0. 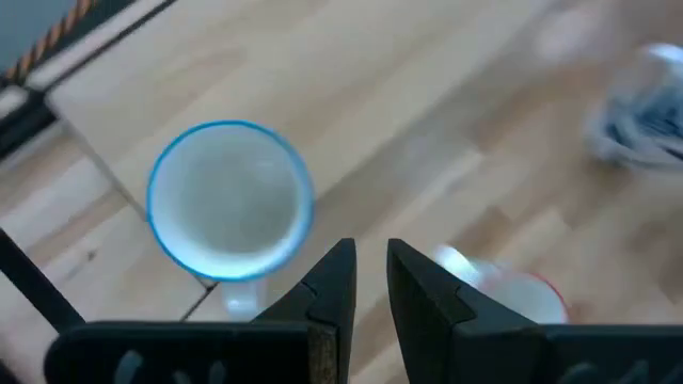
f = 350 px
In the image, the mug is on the left.
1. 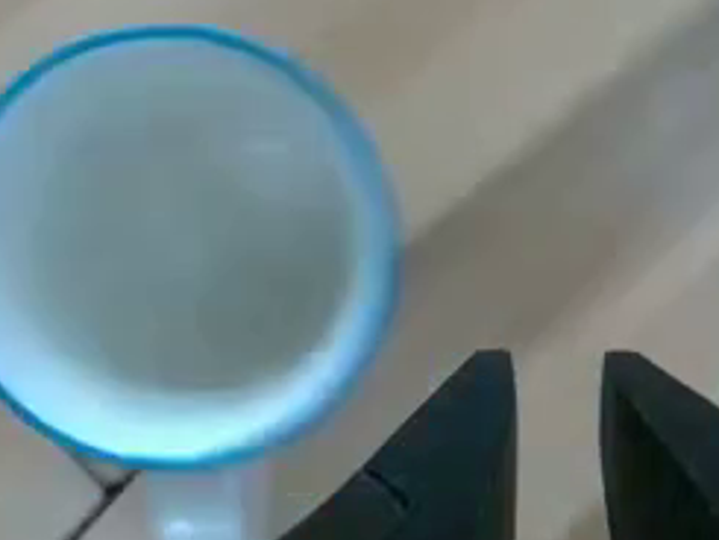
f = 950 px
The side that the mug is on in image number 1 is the left.
